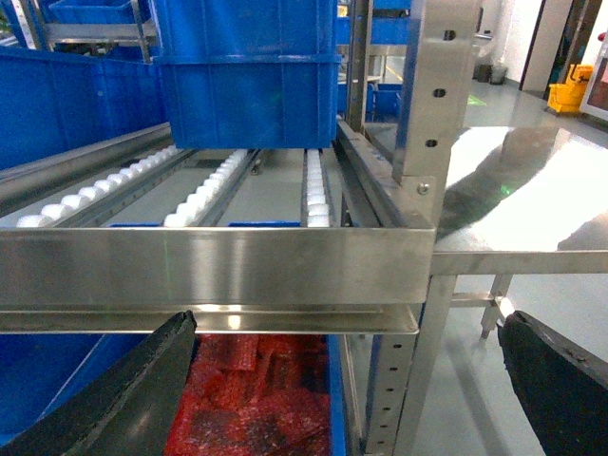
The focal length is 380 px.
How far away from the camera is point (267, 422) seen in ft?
2.17

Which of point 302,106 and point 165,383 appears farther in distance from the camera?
point 302,106

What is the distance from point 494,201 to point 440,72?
1.185 feet

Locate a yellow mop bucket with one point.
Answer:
[568,81]

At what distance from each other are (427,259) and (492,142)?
757mm

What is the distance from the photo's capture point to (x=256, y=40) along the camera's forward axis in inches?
26.24

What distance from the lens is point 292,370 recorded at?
81.3 centimetres

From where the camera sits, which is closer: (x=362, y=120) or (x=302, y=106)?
(x=302, y=106)

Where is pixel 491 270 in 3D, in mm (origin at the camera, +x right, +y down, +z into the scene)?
(240, 46, 507)

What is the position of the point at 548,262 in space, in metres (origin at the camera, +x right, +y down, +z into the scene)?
(0.313, 0.036, 0.502)

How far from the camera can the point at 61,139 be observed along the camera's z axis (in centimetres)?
62.3

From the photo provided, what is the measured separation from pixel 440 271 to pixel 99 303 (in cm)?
39.5

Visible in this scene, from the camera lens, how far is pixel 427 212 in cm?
41.6

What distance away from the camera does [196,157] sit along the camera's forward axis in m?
0.85

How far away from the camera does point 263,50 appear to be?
0.67 meters

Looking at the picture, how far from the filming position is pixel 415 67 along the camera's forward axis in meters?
0.34

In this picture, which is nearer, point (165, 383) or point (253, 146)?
point (165, 383)

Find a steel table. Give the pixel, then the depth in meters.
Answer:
(532,180), 0.722 meters

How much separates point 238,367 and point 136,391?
769 mm
